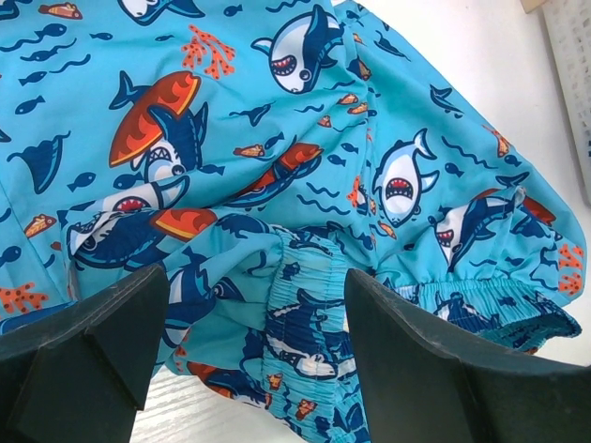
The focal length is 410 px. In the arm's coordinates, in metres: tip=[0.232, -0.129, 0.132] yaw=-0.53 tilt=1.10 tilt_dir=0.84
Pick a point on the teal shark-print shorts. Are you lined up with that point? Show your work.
Teal shark-print shorts: pixel (233, 141)
Going straight down, the gripper lands at: (232, 279)
Error right in the image: about 0.020 m
Error up in the image: about 0.094 m
Image right, in the arm's axes = (cos(yaw), sin(yaw)) = (cos(-0.53), sin(-0.53)) = (0.863, -0.506)
Image up, in the arm's axes = (-sin(yaw), cos(yaw)) = (0.506, 0.863)
Move = error right * image right + error up * image up = 0.020 * (0.863, -0.506) + 0.094 * (0.506, 0.863) = (0.065, 0.071) m
New position = tip + move = (0.232, -0.129) + (0.065, 0.071) = (0.297, -0.058) m
Distance to move = sqrt(0.065^2 + 0.071^2) = 0.096 m
Lined up (within 0.02 m)? 0.096 >= 0.02, so no
